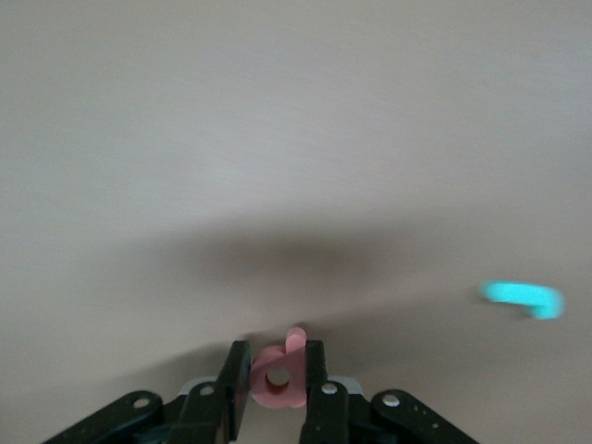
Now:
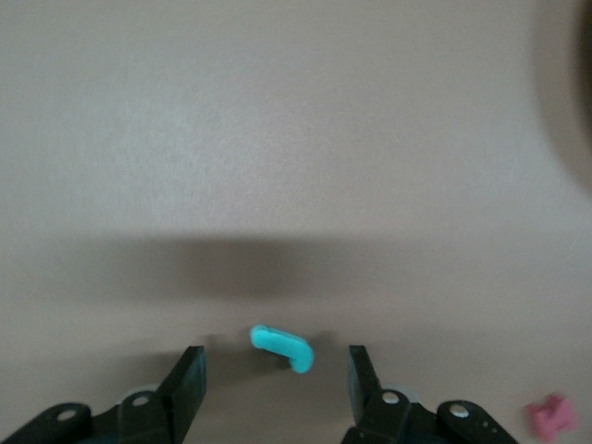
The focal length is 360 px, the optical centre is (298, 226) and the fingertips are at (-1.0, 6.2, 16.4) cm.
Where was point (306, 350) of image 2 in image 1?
[555, 294]
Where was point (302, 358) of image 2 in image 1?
[550, 304]
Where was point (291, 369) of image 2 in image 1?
[536, 317]
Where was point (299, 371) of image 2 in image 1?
[548, 317]
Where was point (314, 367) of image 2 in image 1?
[567, 311]
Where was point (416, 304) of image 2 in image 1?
out of view
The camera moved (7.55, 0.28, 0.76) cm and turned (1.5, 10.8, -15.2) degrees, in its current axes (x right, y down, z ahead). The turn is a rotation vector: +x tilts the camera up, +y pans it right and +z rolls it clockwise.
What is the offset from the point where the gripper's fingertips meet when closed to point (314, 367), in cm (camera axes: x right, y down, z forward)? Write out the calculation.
Match in image 1: (567, 311)
Lens distortion: small
Corrected for the turn = (567, 311) rotated by (-1.5, -10.8, 15.2) degrees = (447, 364)
Disparity in x = 447 − 314 = 133 px
Pixels from centre = 447 − 298 = 149 px
Depth = (focal length × move right − pixels from centre × move ahead) ÷ disparity = (360 × 7.55 − 149 × 0.76) ÷ 133 = (2718 − 113.24) ÷ 133 = 2604.76 ÷ 133 = 19.6 cm
Right of the camera = (x − centre x) × depth ÷ focal length = (314 − 298) × 19.6 ÷ 360 = 0.9 cm
Down from the camera = (y − centre y) × depth ÷ focal length = (367 − 226) × 19.6 ÷ 360 = 7.7 cm
Offset = (right, down, depth) − fingertips = (0.9, 7.7, 19.6) − (-1.0, 6.2, 16.4) = (1.9, 1.5, 3.2) cm
If I closed now, would that point be between the fingertips? no
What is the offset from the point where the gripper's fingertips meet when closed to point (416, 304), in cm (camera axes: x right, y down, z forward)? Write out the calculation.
Match in image 1: out of view, so can't triangulate
Depth ≈ 19.8 cm
Right of the camera = (x − centre x) × depth ÷ focal length = (416 − 298) × 19.8 ÷ 360 = 6.5 cm
Down from the camera = (y − centre y) × depth ÷ focal length = (304 − 226) × 19.8 ÷ 360 = 4.3 cm
Offset = (right, down, depth) − fingertips = (6.5, 4.3, 19.8) − (-1.0, 6.2, 16.4) = (7.5, -1.9, 3.4) cm
If I closed now, would that point be between the fingertips? no
